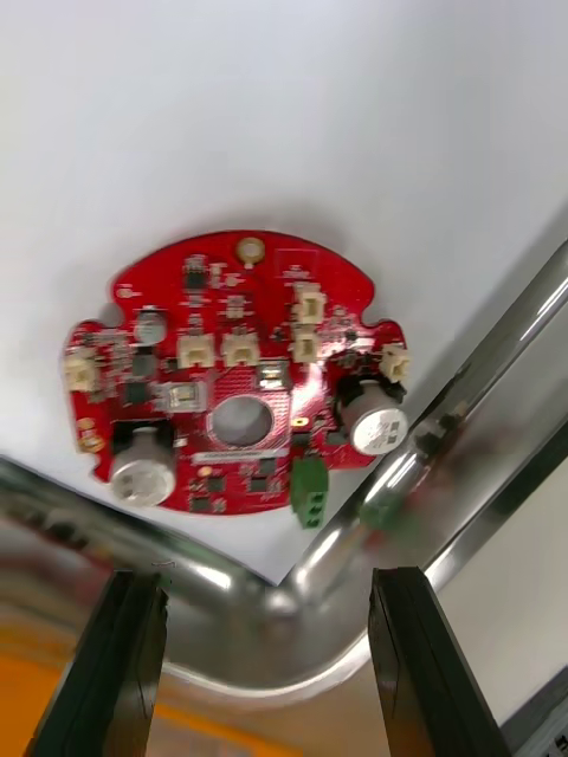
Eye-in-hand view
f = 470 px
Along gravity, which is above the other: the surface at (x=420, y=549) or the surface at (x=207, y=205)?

Of the surface at (x=420, y=549) and the surface at (x=207, y=205), the surface at (x=420, y=549) is higher.

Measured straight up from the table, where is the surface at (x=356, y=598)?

Measured up from the table, the surface at (x=356, y=598) is at 0.022 meters.

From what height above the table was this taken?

The lens's height over the table is 0.126 meters.

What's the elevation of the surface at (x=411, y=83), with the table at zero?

The surface at (x=411, y=83) is 0.000 meters above the table.

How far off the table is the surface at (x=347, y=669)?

Measured up from the table, the surface at (x=347, y=669) is at 0.032 meters.

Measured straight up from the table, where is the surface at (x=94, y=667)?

Measured up from the table, the surface at (x=94, y=667) is at 0.068 meters.

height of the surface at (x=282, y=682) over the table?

Relative to the table, the height of the surface at (x=282, y=682) is 0.030 meters.

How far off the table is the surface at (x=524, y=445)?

The surface at (x=524, y=445) is 0.027 meters above the table.

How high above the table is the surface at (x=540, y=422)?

Relative to the table, the height of the surface at (x=540, y=422) is 0.026 meters.

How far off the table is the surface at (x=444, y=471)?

Measured up from the table, the surface at (x=444, y=471) is at 0.016 meters.

